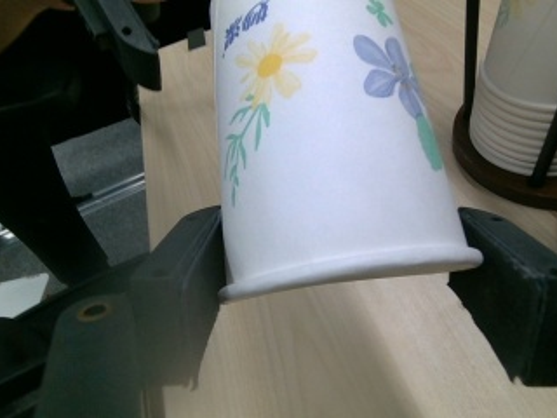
How much distance separates the camera from the point at (202, 44)? Say it as you would aloud. Forty-three centimetres.
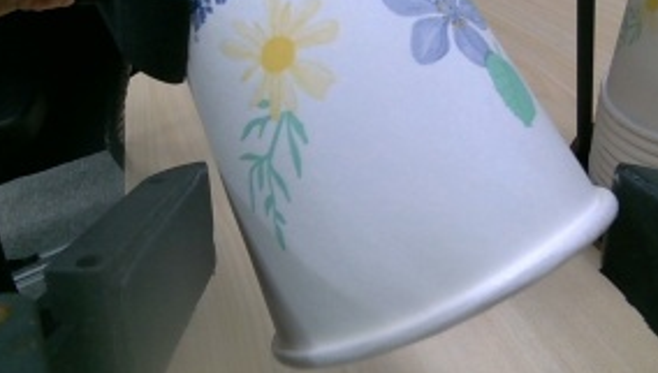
How much distance separates the camera from the point at (464, 346)? Say it as you would aloud. Nineteen centimetres.
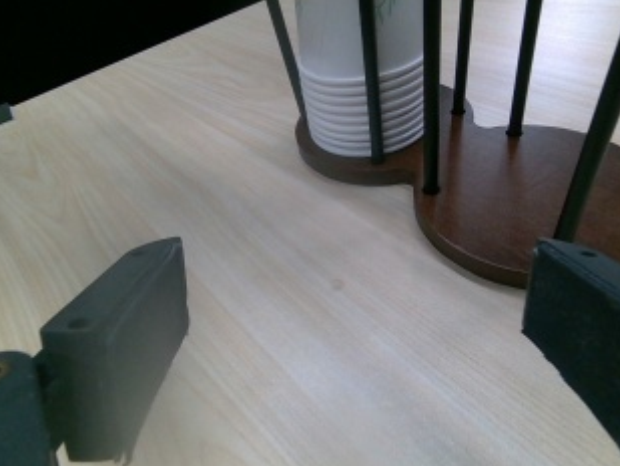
How much distance separates the camera from the point at (600, 37)? Say it as you would aloud. Thirty-two centimetres.
